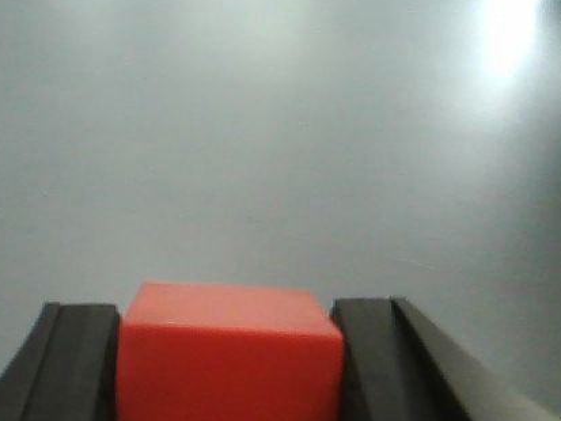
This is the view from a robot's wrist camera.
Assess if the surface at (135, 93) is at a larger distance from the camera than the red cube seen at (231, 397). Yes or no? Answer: yes
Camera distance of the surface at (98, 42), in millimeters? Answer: 2186 mm
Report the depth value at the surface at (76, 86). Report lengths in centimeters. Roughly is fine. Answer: 199 cm
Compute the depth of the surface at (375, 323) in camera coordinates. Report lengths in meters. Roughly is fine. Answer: 0.11 m
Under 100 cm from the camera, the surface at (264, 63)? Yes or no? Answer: no
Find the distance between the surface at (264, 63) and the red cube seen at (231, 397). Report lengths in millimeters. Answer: 2083 mm
